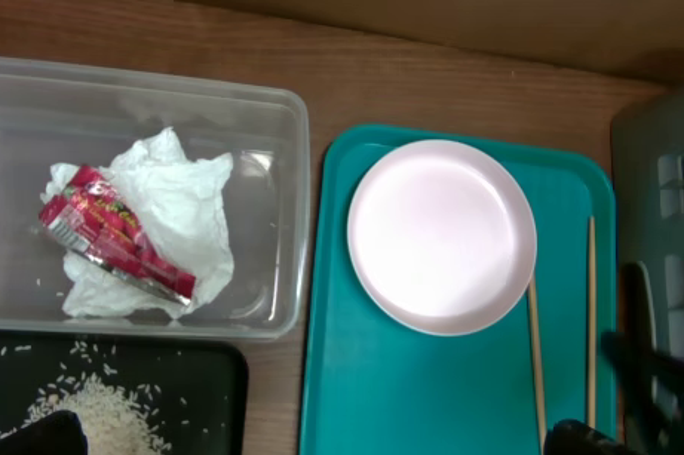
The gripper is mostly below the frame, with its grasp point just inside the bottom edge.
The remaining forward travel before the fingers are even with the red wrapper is 28.6 centimeters.
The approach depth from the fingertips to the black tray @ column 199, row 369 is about 27.0 centimeters.
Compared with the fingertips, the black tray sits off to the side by 10.3 centimeters left.
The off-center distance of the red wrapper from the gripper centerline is 18.1 centimeters left.
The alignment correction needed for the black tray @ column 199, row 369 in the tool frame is 10.3 centimeters left and 19.4 centimeters down.
